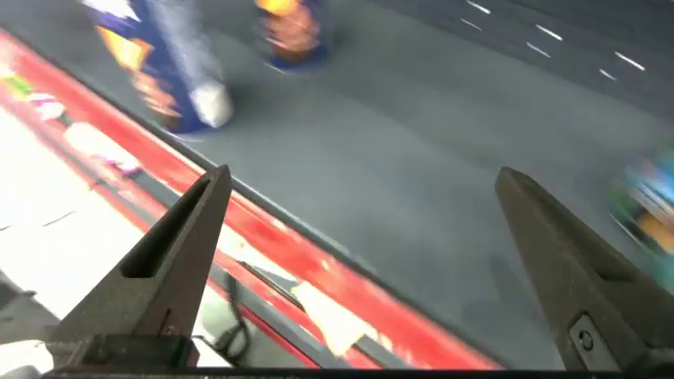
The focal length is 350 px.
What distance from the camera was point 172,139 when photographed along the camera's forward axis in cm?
29.6

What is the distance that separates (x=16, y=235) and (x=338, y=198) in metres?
1.444

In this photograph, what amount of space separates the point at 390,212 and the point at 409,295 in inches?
2.45

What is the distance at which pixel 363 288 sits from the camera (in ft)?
0.763

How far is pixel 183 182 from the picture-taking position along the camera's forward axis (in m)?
0.292

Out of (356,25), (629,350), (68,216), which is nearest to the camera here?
(629,350)

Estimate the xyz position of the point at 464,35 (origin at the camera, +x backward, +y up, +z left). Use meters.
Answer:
(-0.374, 0.167, -0.139)

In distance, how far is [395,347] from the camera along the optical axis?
0.237 m

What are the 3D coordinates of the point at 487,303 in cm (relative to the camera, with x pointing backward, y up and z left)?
(-22.2, -7.4, -9.7)

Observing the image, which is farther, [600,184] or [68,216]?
[68,216]

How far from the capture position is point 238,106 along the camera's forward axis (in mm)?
318

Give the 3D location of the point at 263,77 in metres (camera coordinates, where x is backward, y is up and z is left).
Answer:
(-0.339, 0.109, 0.071)

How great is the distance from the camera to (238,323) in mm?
1046

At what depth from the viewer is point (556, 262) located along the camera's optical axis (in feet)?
0.281

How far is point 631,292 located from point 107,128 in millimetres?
376

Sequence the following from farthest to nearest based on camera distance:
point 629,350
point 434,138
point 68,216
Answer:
point 68,216 > point 434,138 > point 629,350

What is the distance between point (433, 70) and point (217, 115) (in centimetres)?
21.2

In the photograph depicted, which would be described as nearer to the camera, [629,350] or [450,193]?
[629,350]

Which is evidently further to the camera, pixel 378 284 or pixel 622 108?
pixel 622 108

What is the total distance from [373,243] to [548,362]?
0.126 m

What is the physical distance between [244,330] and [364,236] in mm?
928

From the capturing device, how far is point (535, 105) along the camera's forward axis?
0.322 m

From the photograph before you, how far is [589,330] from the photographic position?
0.074 metres
